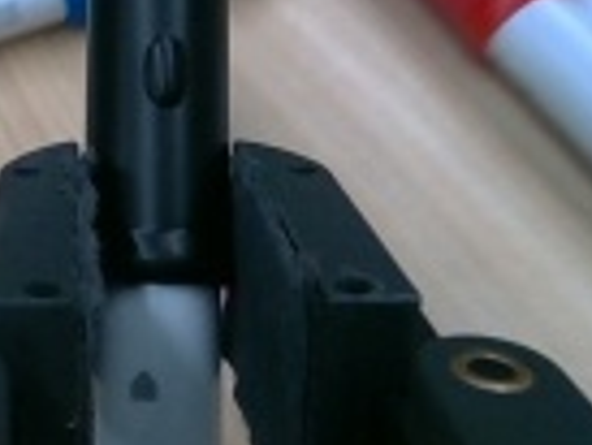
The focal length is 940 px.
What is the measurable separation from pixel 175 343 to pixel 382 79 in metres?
0.094

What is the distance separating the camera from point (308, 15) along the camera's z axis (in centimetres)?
17.7

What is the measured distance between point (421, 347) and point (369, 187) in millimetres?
88

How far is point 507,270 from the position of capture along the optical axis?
0.519ft

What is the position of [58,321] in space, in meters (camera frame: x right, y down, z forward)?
(-0.018, 0.008, 0.070)

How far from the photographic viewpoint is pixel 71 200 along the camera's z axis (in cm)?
8.7

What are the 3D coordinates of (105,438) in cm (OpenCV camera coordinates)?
(-1.8, 2.0, 8.7)

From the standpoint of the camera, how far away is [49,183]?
9.1 centimetres

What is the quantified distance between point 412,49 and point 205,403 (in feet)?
0.336

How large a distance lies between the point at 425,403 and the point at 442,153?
0.100 metres

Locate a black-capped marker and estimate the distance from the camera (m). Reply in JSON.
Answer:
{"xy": [157, 49], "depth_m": 0.102}

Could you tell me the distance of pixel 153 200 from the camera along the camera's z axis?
0.095 meters

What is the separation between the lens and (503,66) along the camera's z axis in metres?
0.169

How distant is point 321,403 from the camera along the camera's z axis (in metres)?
0.076

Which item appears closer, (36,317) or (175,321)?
(36,317)

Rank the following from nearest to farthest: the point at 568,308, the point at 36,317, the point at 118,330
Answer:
the point at 36,317
the point at 118,330
the point at 568,308

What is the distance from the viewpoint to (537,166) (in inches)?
6.61

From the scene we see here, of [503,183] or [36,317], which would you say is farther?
[503,183]
